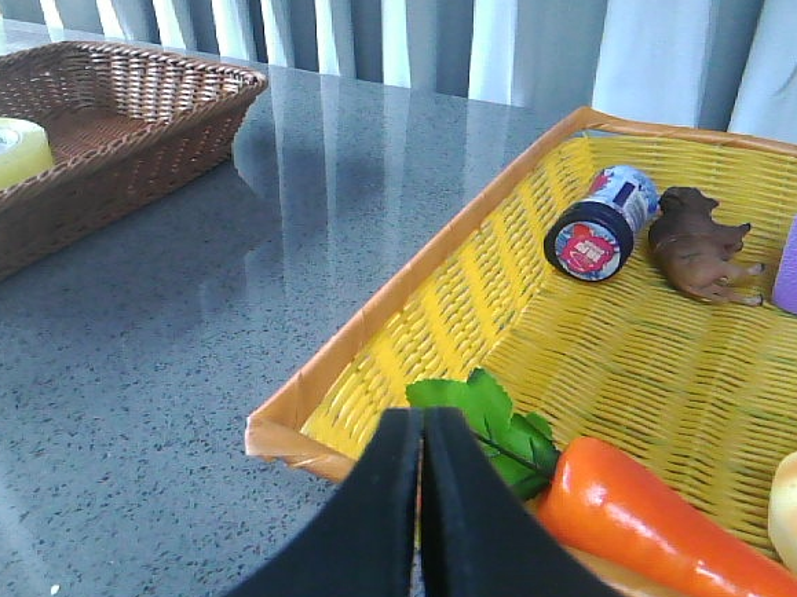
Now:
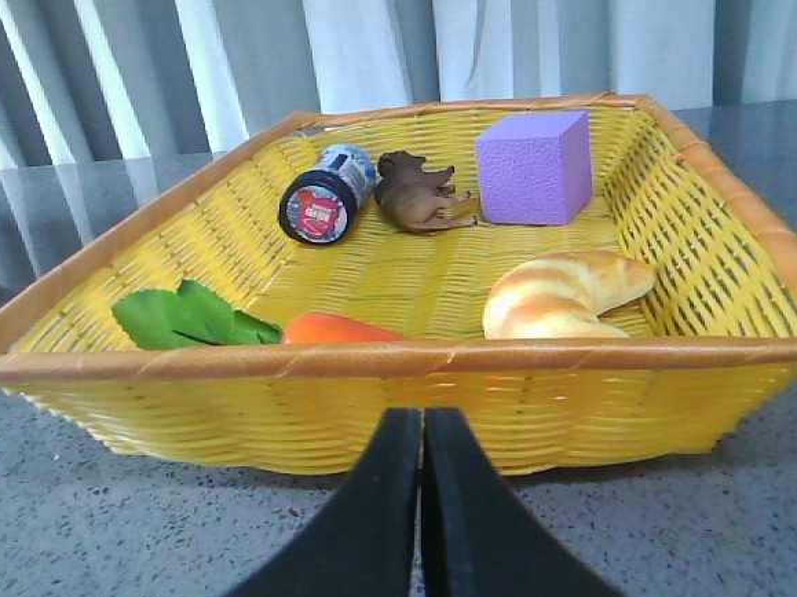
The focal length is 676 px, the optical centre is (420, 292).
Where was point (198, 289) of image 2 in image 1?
[485, 380]
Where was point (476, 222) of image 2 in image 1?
[762, 302]
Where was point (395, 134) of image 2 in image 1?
[688, 159]
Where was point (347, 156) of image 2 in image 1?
[634, 186]
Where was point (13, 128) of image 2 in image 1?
[289, 24]
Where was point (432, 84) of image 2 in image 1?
[733, 79]
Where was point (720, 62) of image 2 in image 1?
out of view
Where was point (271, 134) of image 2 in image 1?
[556, 135]
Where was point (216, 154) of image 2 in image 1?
[473, 101]
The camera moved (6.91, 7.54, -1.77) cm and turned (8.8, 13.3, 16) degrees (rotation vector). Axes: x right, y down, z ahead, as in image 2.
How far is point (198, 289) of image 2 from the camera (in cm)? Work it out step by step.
In image 1: (485, 380)
Lens distortion: small
Without the rotation = (485, 380) rotated by (-8.8, -13.3, -16) degrees = (366, 488)
Shift in y = 488 - 289 = 199 px
Pixels from centre = 488 - 292 = 196 px
Depth = (focal length * move down - pixels from centre * move ahead) / shift = (676 * 7.54 - 196 * (-1.77)) / 199 = (5097.04 - (-346.92)) / 199 = 5443.96 / 199 = 27.4 cm
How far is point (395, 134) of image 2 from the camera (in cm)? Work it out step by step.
In image 1: (688, 159)
Lens distortion: small
Without the rotation = (688, 159) rotated by (-8.8, -13.3, -16) degrees = (488, 226)
Shift in x = 488 - 395 = 93 px
Pixels from centre = 488 - 420 = 68 px
Depth = (focal length * move right - pixels from centre * move ahead) / shift = (676 * 6.91 - 68 * (-1.77)) / 93 = (4671.16 - (-120.36)) / 93 = 4791.52 / 93 = 51.5 cm
